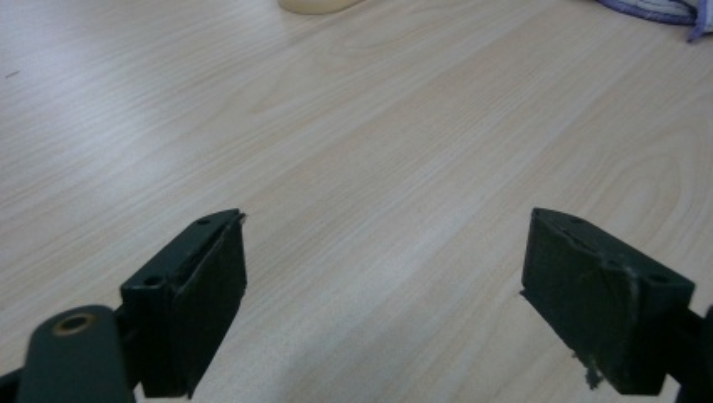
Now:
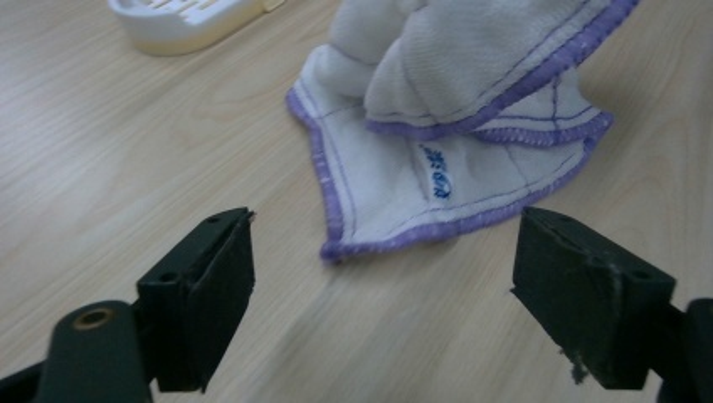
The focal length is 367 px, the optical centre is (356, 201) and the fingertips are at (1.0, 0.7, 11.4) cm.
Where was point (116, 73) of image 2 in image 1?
[269, 21]
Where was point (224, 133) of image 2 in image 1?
[354, 66]
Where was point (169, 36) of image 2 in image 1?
out of view
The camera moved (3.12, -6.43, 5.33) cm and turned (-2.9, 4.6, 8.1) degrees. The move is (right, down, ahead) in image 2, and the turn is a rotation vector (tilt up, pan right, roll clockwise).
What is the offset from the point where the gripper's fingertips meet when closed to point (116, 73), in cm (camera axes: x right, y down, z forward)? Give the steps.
Same point in image 1: (269, 21)
Lens distortion: small
Corrected for the turn = (269, 21) rotated by (2.9, -4.6, -8.1) degrees = (207, 9)
Shift in x = 207 - 116 = 91 px
Pixels from centre = 207 - 356 = -149 px
Depth = (focal length × move right - pixels from centre × move ahead) / shift = (367 × 3.12 - (-149) × 5.33) / 91 = (1145.04 - (-794.17)) / 91 = 1939.21 / 91 = 21.3 cm
Right of the camera ≈ -14.1 cm
Down from the camera ≈ -7.6 cm
From the fingertips = (right, down, depth) - fingertips = (-14.1, -7.6, 21.3) - (1.0, 0.7, 11.4) = (-15.1, -8.3, 9.9) cm
Between the fingers? no
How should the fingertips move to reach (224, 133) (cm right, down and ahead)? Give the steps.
Same point in image 1: (354, 66)
Lens distortion: small
Corrected for the turn = (354, 66) rotated by (2.9, -4.6, -8.1) degrees = (303, 47)
Shift in y = 47 - 133 = -86 px
Pixels from centre = 47 - 201 = -154 px
Depth = (focal length × move down - pixels from centre × move ahead) / shift = (367 × (-6.43) - (-154) × 5.33) / (-86) = (-2359.81 - (-820.82)) / (-86) = -1538.99 / (-86) = 17.9 cm
Right of the camera = (x - centre x) × depth / focal length = (224 - 356) × 17.9 / 367 = -6.4 cm
Down from the camera = (y - centre y) × depth / focal length = (133 - 201) × 17.9 / 367 = -3.3 cm
From the fingertips = (right, down, depth) - fingertips = (-6.4, -3.3, 17.9) - (1.0, 0.7, 11.4) = (-7.4, -4.0, 6.5) cm
Between the fingers? no
